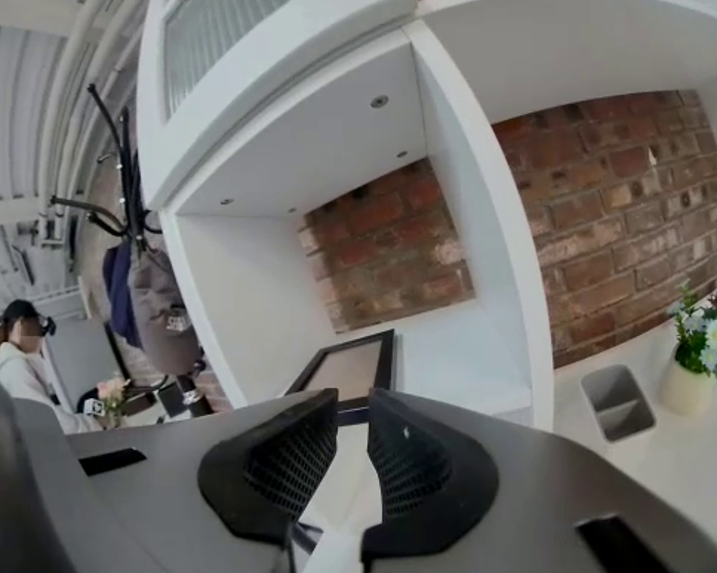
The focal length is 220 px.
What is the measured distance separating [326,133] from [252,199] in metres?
0.12

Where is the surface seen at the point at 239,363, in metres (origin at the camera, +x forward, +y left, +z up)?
(0.214, 0.127, -0.083)

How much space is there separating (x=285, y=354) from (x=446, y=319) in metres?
0.22

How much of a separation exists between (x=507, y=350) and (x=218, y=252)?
0.31 metres

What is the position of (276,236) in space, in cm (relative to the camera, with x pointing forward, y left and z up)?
(33.2, 12.8, 7.9)

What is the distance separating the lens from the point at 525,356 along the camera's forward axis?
12.2 cm

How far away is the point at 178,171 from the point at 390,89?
191 mm

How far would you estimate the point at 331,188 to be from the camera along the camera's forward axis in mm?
306

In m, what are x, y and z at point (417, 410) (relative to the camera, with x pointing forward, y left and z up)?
(0.081, -0.023, -0.049)

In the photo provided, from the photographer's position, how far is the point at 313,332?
1.158 feet

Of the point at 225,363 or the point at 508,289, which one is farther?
the point at 225,363

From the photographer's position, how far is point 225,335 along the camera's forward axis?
0.21 m

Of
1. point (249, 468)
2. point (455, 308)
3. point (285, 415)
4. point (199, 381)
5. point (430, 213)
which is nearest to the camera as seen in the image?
point (249, 468)

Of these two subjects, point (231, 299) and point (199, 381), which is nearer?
point (231, 299)

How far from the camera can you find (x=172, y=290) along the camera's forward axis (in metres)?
0.35

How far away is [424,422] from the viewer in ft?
0.23

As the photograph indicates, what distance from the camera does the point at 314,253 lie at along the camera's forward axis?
481 mm

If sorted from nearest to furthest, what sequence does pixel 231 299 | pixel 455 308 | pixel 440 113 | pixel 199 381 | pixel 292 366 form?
pixel 440 113 → pixel 231 299 → pixel 292 366 → pixel 455 308 → pixel 199 381

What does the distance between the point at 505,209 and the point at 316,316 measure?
12.65 inches

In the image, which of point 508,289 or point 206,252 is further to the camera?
point 206,252

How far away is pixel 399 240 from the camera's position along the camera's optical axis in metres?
0.42

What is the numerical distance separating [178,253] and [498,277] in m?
0.29

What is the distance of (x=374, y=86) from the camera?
12.6 cm
